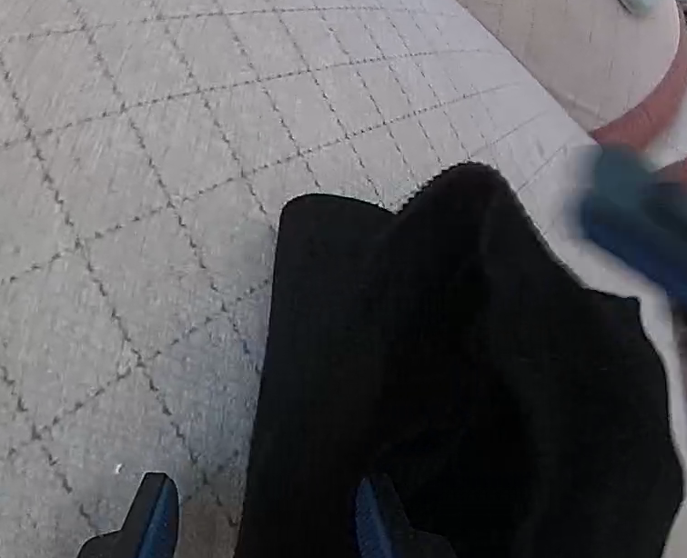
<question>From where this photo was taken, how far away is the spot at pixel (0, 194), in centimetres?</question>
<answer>approx. 12.0 centimetres</answer>
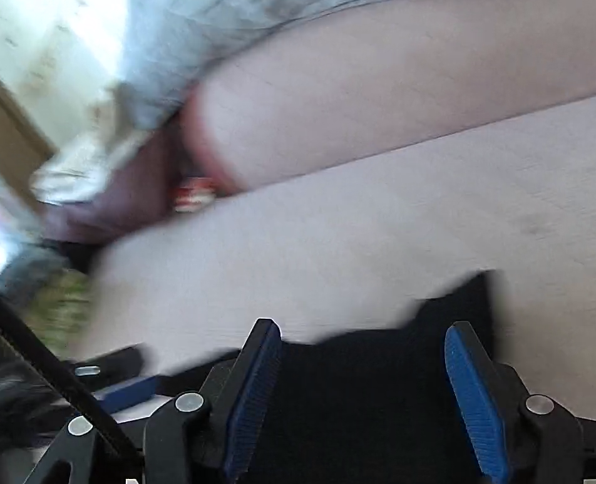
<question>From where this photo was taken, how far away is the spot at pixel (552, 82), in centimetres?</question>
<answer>approx. 30.6 centimetres</answer>
